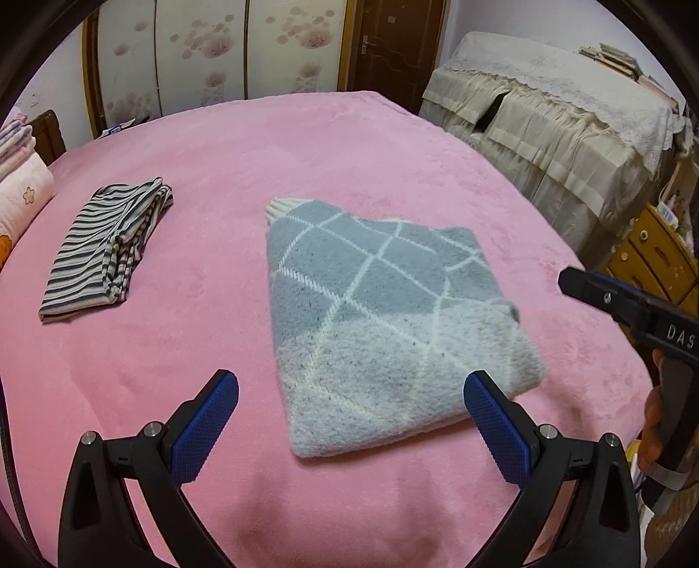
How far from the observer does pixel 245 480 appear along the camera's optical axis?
0.541ft

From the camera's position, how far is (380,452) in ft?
0.627

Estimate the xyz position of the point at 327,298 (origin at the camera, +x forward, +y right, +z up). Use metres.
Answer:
(0.202, -0.016, -0.001)

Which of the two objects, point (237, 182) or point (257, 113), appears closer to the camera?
point (237, 182)

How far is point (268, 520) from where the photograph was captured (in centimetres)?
14.7

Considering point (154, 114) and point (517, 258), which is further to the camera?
point (154, 114)

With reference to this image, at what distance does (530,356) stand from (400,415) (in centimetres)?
11.6

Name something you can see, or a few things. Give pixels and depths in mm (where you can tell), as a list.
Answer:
- folded striped garment (105, 249)
- pink bed (219, 184): 438 mm

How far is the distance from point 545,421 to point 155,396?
0.402 m

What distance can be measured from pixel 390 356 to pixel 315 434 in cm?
7.5

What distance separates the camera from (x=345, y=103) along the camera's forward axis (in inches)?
36.27

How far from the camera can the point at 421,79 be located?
208.2 centimetres

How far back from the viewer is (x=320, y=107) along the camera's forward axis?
0.865m

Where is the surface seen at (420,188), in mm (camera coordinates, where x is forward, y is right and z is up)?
(459, 133, 202)

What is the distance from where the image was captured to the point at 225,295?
271mm

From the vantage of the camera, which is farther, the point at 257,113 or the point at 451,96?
the point at 451,96

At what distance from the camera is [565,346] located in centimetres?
26.9

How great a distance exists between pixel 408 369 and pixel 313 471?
0.360 ft
